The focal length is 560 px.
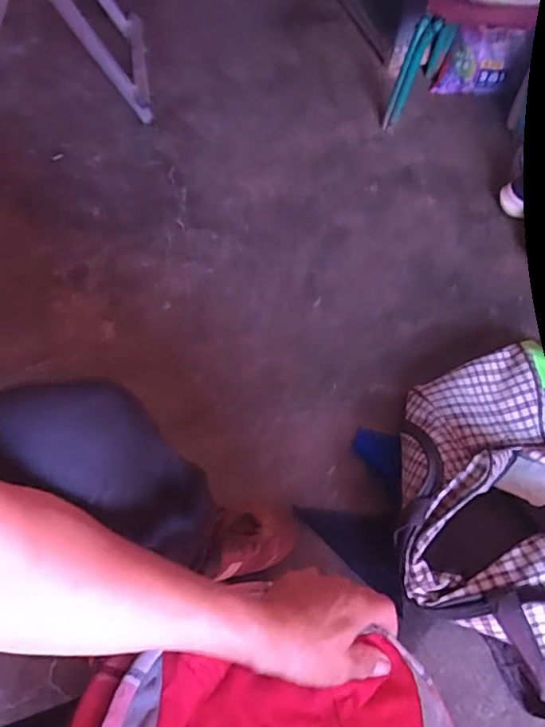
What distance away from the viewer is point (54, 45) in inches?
44.51

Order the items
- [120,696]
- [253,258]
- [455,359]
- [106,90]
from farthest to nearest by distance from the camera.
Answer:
[106,90], [253,258], [455,359], [120,696]

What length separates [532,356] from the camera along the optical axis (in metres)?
0.848

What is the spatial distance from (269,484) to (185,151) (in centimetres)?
73.3

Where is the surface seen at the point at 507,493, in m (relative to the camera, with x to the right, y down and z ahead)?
(0.334, 0.185, 0.788)

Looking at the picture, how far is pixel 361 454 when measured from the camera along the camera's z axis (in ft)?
2.666

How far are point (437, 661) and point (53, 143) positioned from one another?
3.524 feet

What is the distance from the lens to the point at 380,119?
1.209 metres

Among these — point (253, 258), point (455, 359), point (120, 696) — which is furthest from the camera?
point (253, 258)

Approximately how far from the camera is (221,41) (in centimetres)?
126.7

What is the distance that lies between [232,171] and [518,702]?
961 mm

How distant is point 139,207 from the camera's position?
1019 mm

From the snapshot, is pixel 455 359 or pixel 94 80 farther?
pixel 94 80

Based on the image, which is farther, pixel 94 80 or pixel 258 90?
pixel 258 90

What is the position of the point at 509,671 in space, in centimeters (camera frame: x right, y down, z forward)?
(28.6, 37.1, 67.0)

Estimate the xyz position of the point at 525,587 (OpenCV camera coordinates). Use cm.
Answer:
(29.1, 25.8, 63.9)

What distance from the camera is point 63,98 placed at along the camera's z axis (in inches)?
44.53

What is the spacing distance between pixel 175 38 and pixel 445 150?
2.137 feet

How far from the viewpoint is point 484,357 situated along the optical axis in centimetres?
85.9

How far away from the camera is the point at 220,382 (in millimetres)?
870

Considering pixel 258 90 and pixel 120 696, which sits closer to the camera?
pixel 120 696

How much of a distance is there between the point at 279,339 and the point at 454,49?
835 mm

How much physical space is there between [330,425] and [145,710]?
512 millimetres
